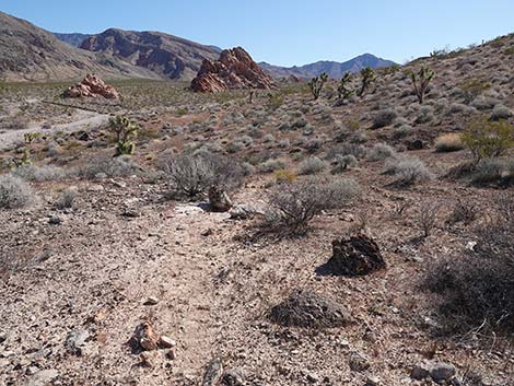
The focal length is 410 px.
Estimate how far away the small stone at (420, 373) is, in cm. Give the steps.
Opposite edges: (410, 373), (429, 373)
Actual span ≈ 16.5 cm
Span in pixels = 429 - 410 = 19 px
Depth = focal length * actual span / span in pixels = 410 * 16.5 / 19 = 356.1 cm
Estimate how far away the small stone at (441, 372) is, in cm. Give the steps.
Opposite edges: (429, 372), (456, 372)
Actual span ≈ 22.8 cm
Span in pixels = 456 - 429 = 27 px
Depth = focal length * actual span / span in pixels = 410 * 22.8 / 27 = 346.2 cm
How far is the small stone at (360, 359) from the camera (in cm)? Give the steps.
Opposite edges: (348, 362), (369, 362)
Actual span ≈ 19.4 cm
Span in pixels = 369 - 348 = 21 px
Depth = focal length * actual span / span in pixels = 410 * 19.4 / 21 = 378.8 cm
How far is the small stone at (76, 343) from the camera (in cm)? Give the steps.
Opposite edges: (81, 329), (70, 353)
Actual span ≈ 27.1 cm
Span in pixels = sqrt((81 - 70)^2 + (353 - 329)^2) = 26 px
Depth = focal length * actual span / span in pixels = 410 * 27.1 / 26 = 427.3 cm
